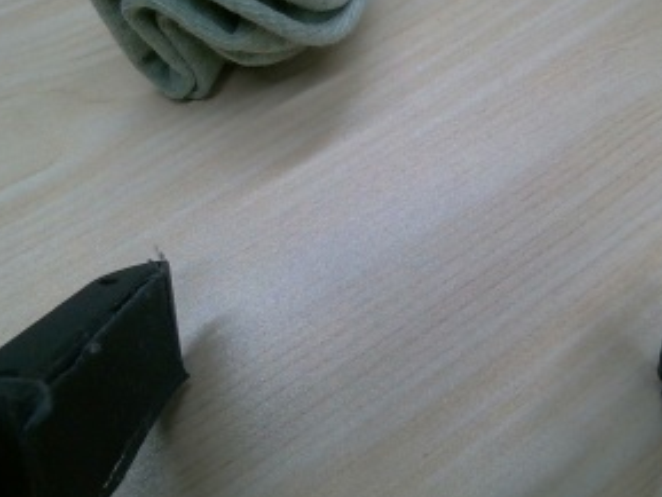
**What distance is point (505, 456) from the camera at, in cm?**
around 8.6 centimeters

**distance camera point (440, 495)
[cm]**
around 8.5 centimeters

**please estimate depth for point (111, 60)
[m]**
around 0.141 meters

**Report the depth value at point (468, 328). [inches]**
around 3.9 inches

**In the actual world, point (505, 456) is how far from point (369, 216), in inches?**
around 2.2 inches

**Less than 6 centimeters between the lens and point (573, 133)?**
no

